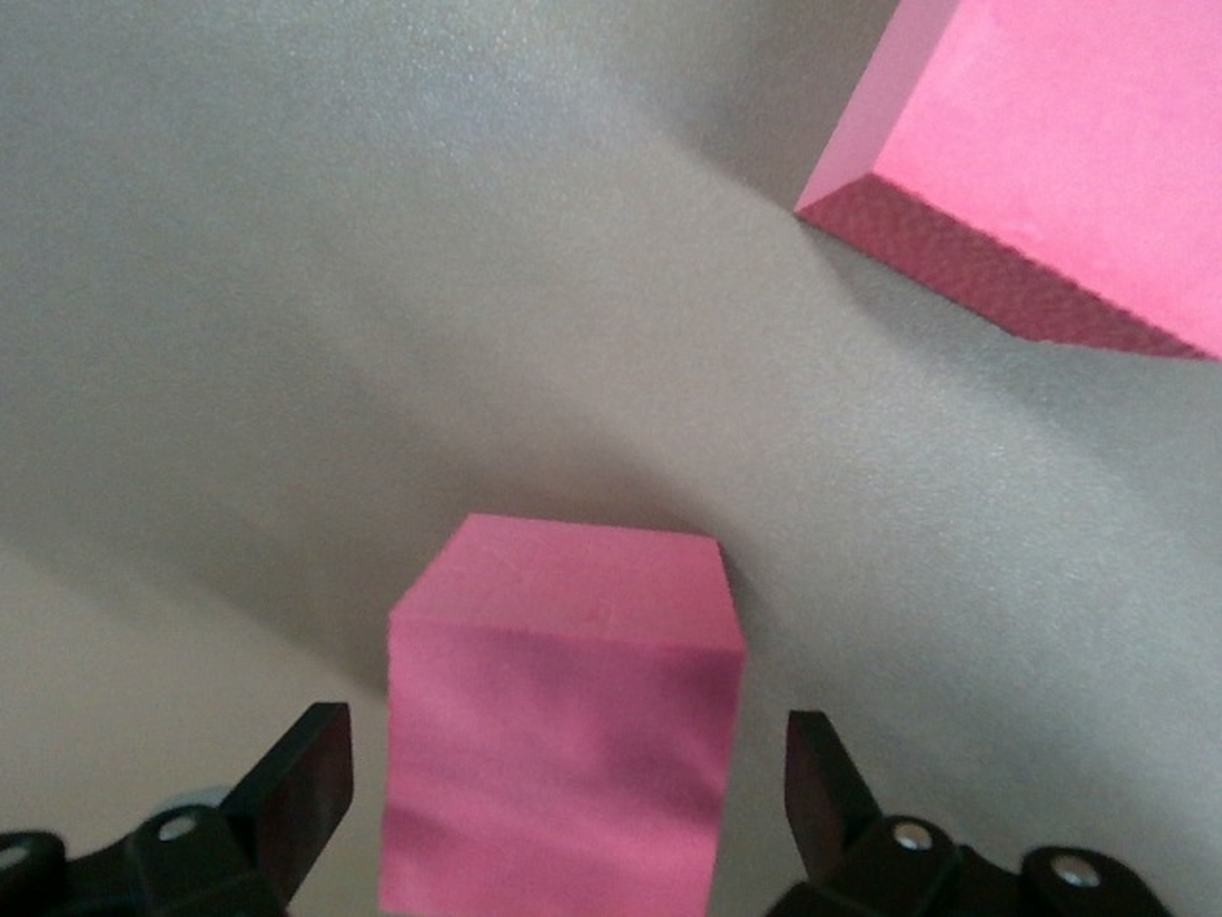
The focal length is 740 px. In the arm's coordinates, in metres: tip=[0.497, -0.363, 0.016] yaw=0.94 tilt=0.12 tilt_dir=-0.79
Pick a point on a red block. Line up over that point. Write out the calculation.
Red block: pixel (556, 669)
Where the gripper would land: (570, 746)
Offset right in the image ≈ 0.001 m
Offset up in the image ≈ 0.038 m
Image right, in the arm's axes = (cos(yaw), sin(yaw)) = (cos(0.94), sin(0.94)) = (0.590, 0.808)
Image up, in the arm's axes = (-sin(yaw), cos(yaw)) = (-0.808, 0.590)
Move = offset right · image right + offset up · image up = 0.001 · (0.590, 0.808) + 0.038 · (-0.808, 0.590) = (-0.030, 0.023) m
Goal = tip + move = (0.497, -0.363) + (-0.030, 0.023) = (0.467, -0.340) m
Distance to move = √((-0.030)² + 0.023²) = 0.038 m
Lined up to begin with (within 0.02 m)? 0.038 ≥ 0.02, so no
